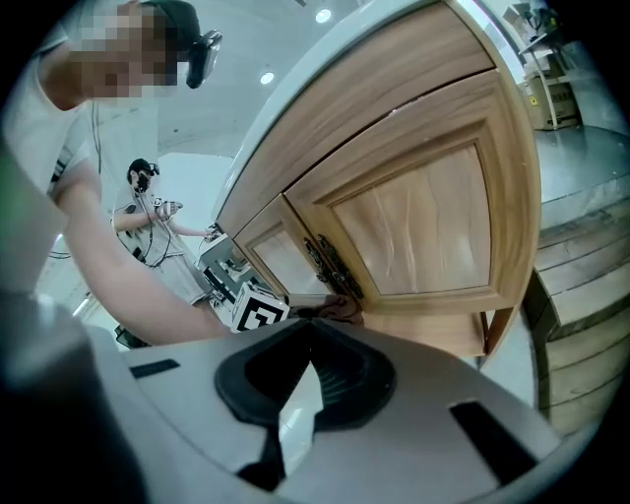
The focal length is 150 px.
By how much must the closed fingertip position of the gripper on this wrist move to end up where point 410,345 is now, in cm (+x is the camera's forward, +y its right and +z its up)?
(-4.7, 5.7, 0.4)

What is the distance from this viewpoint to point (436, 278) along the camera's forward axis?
0.164m

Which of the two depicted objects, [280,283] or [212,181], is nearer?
[280,283]

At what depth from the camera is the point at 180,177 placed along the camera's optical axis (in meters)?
2.838

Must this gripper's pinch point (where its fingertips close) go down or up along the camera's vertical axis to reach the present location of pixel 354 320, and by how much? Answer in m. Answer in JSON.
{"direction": "down", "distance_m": 0.076}

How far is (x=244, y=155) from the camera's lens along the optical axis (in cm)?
19.3

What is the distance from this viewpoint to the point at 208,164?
338.7cm

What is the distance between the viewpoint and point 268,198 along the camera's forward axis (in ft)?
0.743

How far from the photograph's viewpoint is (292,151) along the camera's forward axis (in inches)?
6.23

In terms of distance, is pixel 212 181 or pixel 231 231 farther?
pixel 212 181

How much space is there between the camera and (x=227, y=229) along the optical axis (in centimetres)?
37.1

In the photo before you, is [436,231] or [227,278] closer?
[436,231]

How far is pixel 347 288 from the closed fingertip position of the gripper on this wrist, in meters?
0.163

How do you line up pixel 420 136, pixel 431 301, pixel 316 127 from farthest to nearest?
pixel 431 301 > pixel 316 127 > pixel 420 136

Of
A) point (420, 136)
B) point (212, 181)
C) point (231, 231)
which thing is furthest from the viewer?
point (212, 181)

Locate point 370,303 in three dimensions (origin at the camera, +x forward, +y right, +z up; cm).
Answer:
(25.9, 10.8, -10.3)

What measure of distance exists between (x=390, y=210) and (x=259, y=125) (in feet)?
0.633

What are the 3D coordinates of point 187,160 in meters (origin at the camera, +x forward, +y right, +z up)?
(3.007, -3.446, 2.411)

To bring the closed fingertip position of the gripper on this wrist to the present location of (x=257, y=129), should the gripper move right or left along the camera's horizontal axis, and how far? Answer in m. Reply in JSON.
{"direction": "left", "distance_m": 0.066}

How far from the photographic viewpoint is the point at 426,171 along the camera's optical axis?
10.8 centimetres

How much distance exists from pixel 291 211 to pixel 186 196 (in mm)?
4251

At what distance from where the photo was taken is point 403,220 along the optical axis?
150 mm

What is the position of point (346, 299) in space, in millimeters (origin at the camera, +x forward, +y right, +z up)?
(259, 62, -93)

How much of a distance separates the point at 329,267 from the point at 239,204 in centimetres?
21.4

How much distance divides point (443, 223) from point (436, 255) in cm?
4.3

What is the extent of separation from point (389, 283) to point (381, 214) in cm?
11.6

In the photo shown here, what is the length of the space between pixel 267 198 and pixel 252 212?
6.0 centimetres
